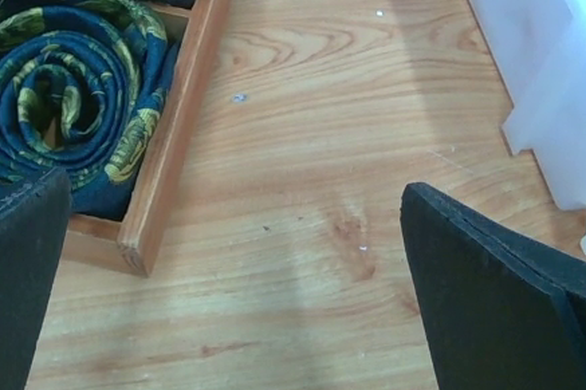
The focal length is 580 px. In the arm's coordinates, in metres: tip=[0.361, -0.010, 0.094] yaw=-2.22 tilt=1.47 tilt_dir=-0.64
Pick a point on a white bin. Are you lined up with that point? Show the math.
White bin: at (531, 32)
Going straight down, the gripper lands at: (252, 289)
Gap right in the image ≈ 0.109 m
Gap up in the image ≈ 0.085 m
Image right, in the arm's axes = (cos(yaw), sin(yaw)) = (cos(-2.22), sin(-2.22)) = (-0.605, -0.797)
Image up, in the arm's axes = (-sin(yaw), cos(yaw)) = (0.797, -0.605)
Move = gap right × image right + gap up × image up = 0.109 × (-0.605, -0.797) + 0.085 × (0.797, -0.605) = (0.002, -0.138) m
New position = tip + move = (0.361, -0.010) + (0.002, -0.138) = (0.363, -0.148) m
Distance to move = √(0.002² + (-0.138)²) = 0.138 m
Lined up (within 0.02 m)? 0.138 ≥ 0.02, so no
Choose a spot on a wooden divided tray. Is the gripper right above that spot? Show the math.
Wooden divided tray: at (196, 58)
Going straight down, the gripper lands at: (252, 289)
Gap right in the image ≈ -0.018 m
Gap up in the image ≈ 0.067 m
Image right, in the arm's axes = (cos(yaw), sin(yaw)) = (cos(-2.22), sin(-2.22)) = (-0.605, -0.797)
Image up, in the arm's axes = (-sin(yaw), cos(yaw)) = (0.797, -0.605)
Move = gap right × image right + gap up × image up = -0.018 × (-0.605, -0.797) + 0.067 × (0.797, -0.605) = (0.064, -0.026) m
New position = tip + move = (0.361, -0.010) + (0.064, -0.026) = (0.425, -0.036) m
Distance to move = √(0.064² + (-0.026)²) = 0.069 m
Lined up (within 0.02 m)? 0.069 ≥ 0.02, so no
